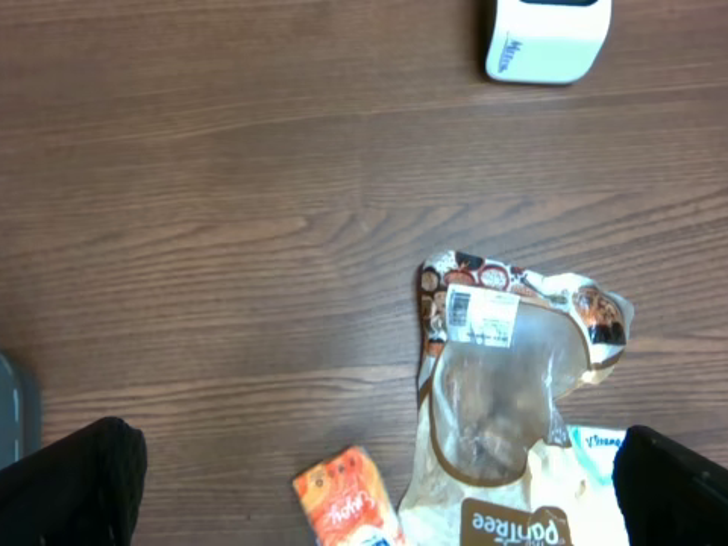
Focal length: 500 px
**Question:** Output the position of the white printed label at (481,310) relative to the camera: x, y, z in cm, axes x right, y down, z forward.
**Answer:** 7.1, 2.4, 32.6

